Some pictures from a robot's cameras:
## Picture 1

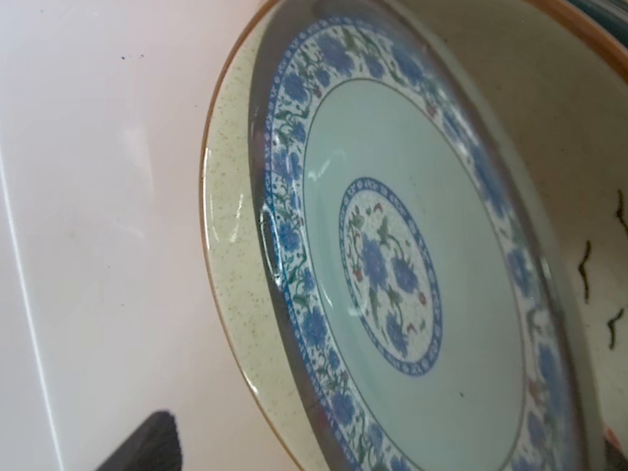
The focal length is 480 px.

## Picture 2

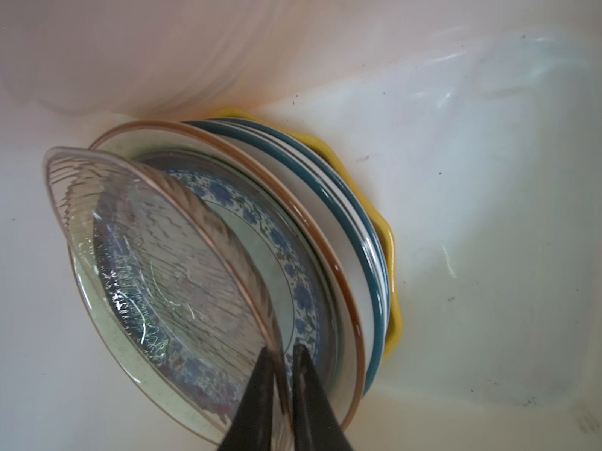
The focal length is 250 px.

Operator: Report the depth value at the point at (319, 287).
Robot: The camera is separated from the point at (319, 287) by 9.9 cm.
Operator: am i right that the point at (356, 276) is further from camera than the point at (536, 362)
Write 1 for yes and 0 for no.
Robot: 0
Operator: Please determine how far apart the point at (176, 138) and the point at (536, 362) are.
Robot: In the real scene, the point at (176, 138) and the point at (536, 362) are separated by 20.7 cm, point to point.
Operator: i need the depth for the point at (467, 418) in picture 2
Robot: Looking through the camera, the point at (467, 418) in picture 2 is about 17.2 cm away.
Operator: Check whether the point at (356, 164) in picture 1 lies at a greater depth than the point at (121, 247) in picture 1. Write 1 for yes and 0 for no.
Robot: 0
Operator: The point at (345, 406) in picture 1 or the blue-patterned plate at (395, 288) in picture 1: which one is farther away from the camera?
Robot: When the point at (345, 406) in picture 1 and the blue-patterned plate at (395, 288) in picture 1 are compared by camera distance, the farther is the point at (345, 406) in picture 1.
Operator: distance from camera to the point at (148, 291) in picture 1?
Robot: The depth at the point at (148, 291) in picture 1 is 20.9 cm.
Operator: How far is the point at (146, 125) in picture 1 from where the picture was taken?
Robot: From the lens, the point at (146, 125) in picture 1 is about 18.4 cm away.
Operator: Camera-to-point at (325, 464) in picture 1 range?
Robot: The point at (325, 464) in picture 1 lies at roughly 18.5 cm from the camera.
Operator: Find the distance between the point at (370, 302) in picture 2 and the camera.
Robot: The point at (370, 302) in picture 2 appears at a camera distance of 10.9 cm.
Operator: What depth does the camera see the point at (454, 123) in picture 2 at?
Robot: In camera coordinates, the point at (454, 123) in picture 2 has a depth of 12.0 cm.
